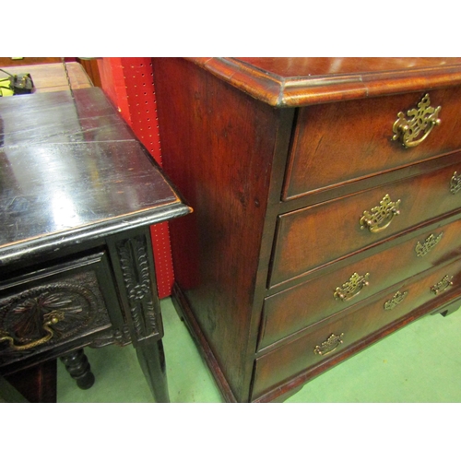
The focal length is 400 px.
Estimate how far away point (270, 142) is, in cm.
58.1
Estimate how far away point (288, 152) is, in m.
0.586
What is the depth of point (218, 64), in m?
0.604
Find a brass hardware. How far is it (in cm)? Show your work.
Pixel: (416, 124)
Opposite edges: (393, 140), (440, 106)
Size in pixels = √((440 - 393)² + (140 - 106)²) = 58 px
Physical size ≈ 9.5 cm
Distance from the camera = focal length · physical size / size in pixels = 400 · 9.5 / 58 = 65.5 cm
